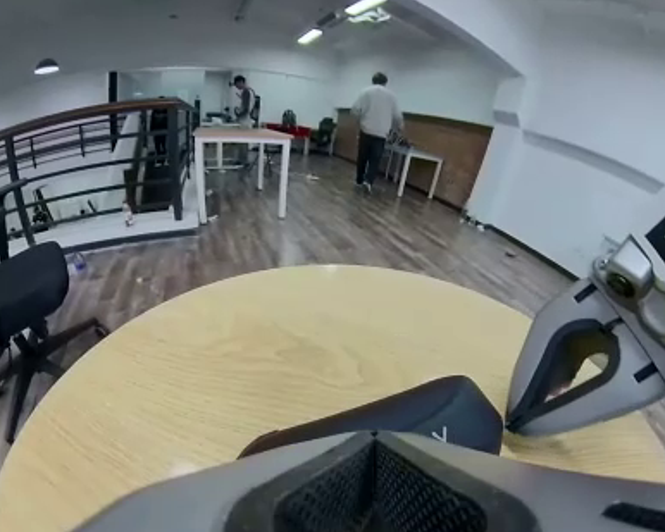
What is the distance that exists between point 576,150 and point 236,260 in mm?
3676

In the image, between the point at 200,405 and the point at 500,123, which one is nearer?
the point at 200,405

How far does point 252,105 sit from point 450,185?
11.559 feet

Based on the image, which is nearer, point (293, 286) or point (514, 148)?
point (293, 286)

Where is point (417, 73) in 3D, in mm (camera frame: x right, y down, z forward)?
(1406, -3551, 4105)

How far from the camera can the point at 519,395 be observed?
13.5 centimetres

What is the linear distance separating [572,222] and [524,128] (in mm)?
1358

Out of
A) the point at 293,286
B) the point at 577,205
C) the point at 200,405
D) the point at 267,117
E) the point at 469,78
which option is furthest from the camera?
the point at 267,117

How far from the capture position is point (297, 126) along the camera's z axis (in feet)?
19.740

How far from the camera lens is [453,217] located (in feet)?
11.679

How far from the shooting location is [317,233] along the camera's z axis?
231.4cm

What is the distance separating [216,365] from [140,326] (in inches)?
3.32

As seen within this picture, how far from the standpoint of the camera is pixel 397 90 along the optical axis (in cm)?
460.5

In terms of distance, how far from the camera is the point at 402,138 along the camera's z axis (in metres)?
4.302

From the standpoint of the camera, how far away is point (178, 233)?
6.387 feet

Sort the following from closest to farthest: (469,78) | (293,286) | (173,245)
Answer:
(293,286)
(173,245)
(469,78)

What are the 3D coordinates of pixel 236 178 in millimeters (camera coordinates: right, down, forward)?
(-1383, -1280, 3715)

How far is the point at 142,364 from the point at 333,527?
6.96 inches

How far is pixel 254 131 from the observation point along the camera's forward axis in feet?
7.877

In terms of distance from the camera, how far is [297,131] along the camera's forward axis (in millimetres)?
6040

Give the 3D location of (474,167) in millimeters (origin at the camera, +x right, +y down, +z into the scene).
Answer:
(2071, -1541, 3506)

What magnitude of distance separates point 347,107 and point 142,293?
6158 mm

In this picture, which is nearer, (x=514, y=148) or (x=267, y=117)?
(x=514, y=148)
